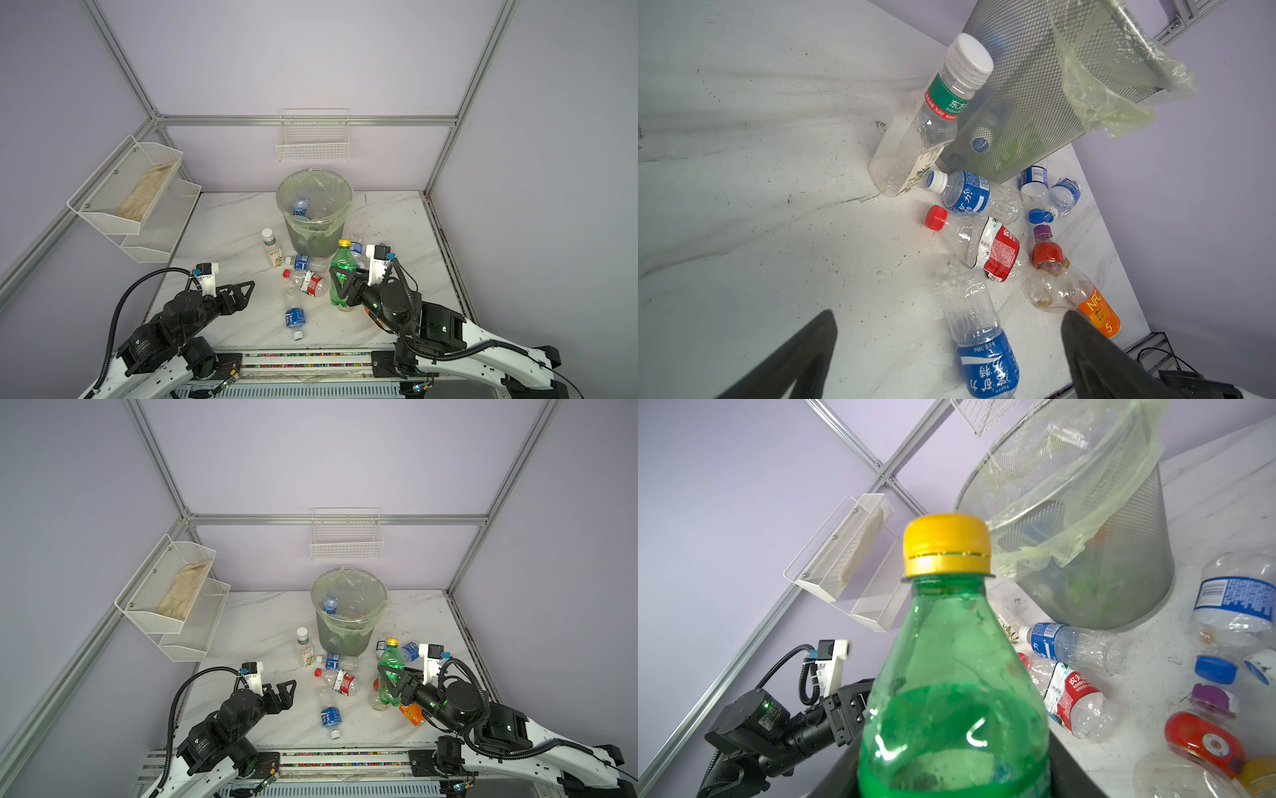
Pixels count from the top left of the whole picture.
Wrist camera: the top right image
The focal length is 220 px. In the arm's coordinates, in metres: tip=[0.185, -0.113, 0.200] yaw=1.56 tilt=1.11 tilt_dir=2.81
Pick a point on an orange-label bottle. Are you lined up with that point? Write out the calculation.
Orange-label bottle: at (1097, 307)
Where the gripper would land if lowered straight down: (848, 337)
Error right in the image ≈ 0.404 m
Error up in the image ≈ 0.043 m
Image right, in the arm's axes = (cos(yaw), sin(yaw)) = (cos(1.56), sin(1.56)) = (0.011, 1.000)
Image up, in the arm's axes = (-sin(yaw), cos(yaw)) = (-1.000, 0.011)
Move = error right · image right + error up · image up = 0.404 · (0.011, 1.000) + 0.043 · (-1.000, 0.011) = (-0.039, 0.404) m
Goal = tip + move = (0.185, -0.113) + (-0.039, 0.404) = (0.146, 0.291) m
Distance to move = √((-0.039)² + 0.404²) = 0.406 m
Lined up (within 0.02 m)? 0.406 ≥ 0.02, so no
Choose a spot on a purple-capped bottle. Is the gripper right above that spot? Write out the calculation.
Purple-capped bottle: at (1047, 248)
Where the gripper would land if lowered straight down: (848, 337)
Error right in the image ≈ 0.299 m
Error up in the image ≈ 0.128 m
Image right, in the arm's axes = (cos(yaw), sin(yaw)) = (cos(1.56), sin(1.56)) = (0.011, 1.000)
Image up, in the arm's axes = (-sin(yaw), cos(yaw)) = (-1.000, 0.011)
Move = error right · image right + error up · image up = 0.299 · (0.011, 1.000) + 0.128 · (-1.000, 0.011) = (-0.125, 0.300) m
Goal = tip + move = (0.185, -0.113) + (-0.125, 0.300) = (0.060, 0.187) m
Distance to move = √((-0.125)² + 0.300²) = 0.325 m
Lined up (within 0.02 m)? 0.325 ≥ 0.02, so no
